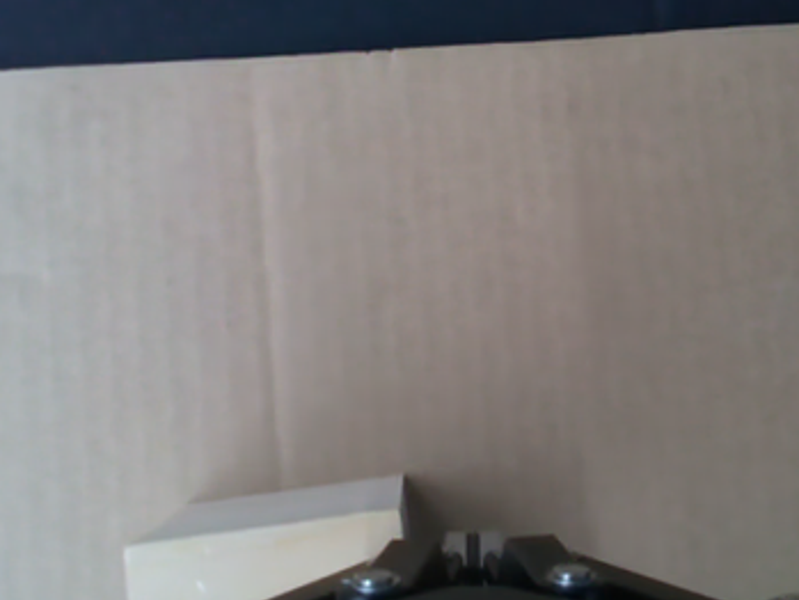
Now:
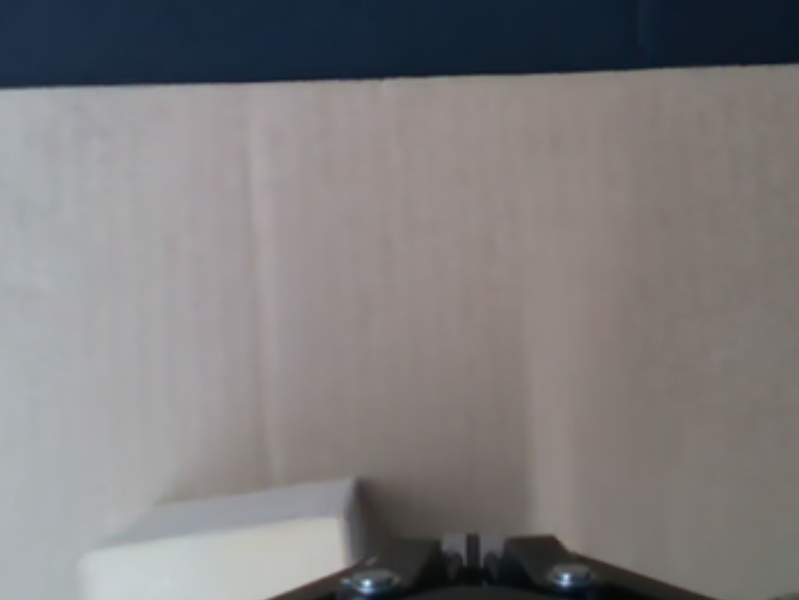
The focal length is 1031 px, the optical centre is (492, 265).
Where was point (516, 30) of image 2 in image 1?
out of view
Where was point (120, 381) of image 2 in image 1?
[126, 372]
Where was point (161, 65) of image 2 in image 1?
[160, 42]
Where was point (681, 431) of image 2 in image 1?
[713, 408]
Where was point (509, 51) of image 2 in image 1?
[521, 18]
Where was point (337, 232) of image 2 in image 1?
[348, 210]
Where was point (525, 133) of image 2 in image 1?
[541, 103]
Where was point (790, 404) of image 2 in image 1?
out of view
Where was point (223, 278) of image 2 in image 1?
[231, 261]
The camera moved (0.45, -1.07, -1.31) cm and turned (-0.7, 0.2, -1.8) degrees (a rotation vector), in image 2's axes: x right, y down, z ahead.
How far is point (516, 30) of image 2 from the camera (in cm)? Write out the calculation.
In image 1: out of view, so can't triangulate
Estimated depth ≈ 31.8 cm
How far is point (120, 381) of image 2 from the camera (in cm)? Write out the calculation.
In image 1: (126, 372)
Lens distortion: small
Corrected for the turn = (126, 372) rotated by (0.7, -0.2, 1.8) degrees = (119, 348)
Parallax in y = 348 - 381 = -33 px
Pixels from centre = 348 - 265 = 83 px
Depth = (focal length × move down - pixels from centre × move ahead) / parallax = (1031 × (-1.07) - 83 × (-1.31)) / (-33) = (-1103.17 - (-108.73)) / (-33) = -994.44 / (-33) = 30.1 cm
